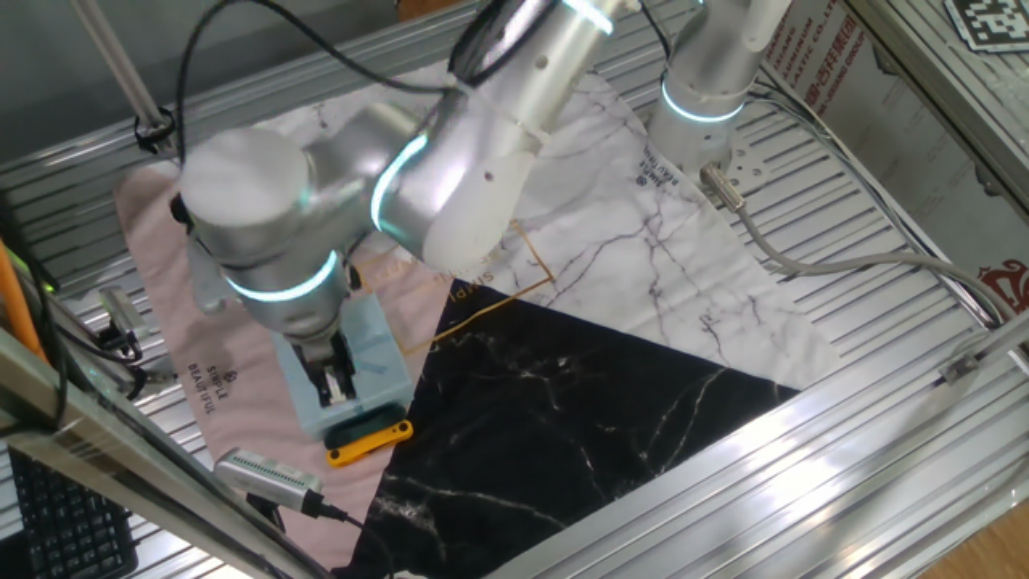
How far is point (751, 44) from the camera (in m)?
0.95
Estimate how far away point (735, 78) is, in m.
1.01
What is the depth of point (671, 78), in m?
1.07
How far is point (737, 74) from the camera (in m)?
1.00
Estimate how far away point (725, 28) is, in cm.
94.1
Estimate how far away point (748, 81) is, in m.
1.03
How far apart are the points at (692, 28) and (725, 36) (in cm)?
6.4
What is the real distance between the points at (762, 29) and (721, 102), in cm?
13.7
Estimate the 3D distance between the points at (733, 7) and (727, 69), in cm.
10.6
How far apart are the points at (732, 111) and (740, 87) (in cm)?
5.2
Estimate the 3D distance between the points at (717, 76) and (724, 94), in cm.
3.7
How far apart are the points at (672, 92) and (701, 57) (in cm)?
9.0
